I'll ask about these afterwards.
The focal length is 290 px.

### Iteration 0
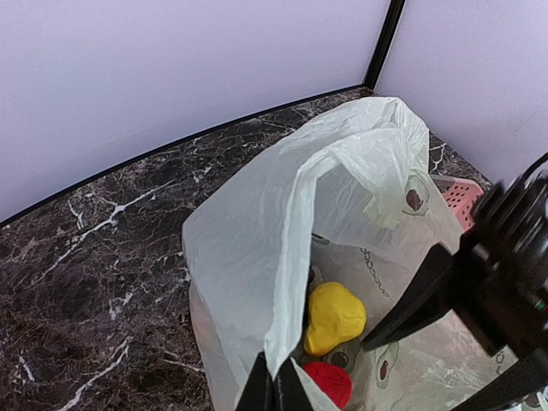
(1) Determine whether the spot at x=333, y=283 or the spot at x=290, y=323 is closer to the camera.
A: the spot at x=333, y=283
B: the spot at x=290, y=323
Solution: B

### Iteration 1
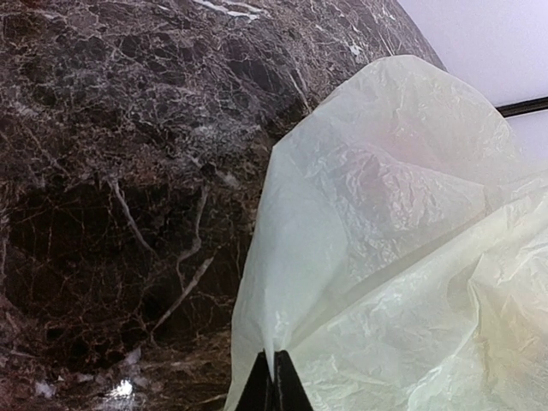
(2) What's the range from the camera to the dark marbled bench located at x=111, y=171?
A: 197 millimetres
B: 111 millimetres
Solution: B
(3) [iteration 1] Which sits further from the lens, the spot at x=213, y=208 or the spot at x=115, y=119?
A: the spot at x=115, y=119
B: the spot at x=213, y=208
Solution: B
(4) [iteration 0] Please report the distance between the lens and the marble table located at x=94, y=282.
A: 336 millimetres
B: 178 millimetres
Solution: A
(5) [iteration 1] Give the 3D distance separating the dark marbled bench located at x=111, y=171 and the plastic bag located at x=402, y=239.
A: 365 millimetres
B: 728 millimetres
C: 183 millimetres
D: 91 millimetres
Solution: C
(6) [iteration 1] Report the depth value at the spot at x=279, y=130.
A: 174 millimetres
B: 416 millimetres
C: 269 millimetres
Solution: A
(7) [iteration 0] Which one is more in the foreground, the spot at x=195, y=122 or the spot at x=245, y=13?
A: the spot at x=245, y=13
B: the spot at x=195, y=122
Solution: A
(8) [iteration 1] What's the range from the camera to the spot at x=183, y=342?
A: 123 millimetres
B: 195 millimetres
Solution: A
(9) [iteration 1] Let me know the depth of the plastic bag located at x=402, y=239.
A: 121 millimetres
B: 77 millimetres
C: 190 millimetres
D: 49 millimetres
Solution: C
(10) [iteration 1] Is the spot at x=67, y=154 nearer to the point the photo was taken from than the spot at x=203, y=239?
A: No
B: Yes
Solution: B
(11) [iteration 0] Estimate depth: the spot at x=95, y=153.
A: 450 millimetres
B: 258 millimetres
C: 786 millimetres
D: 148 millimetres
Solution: A
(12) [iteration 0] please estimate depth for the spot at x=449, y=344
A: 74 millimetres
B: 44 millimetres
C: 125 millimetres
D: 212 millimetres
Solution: D
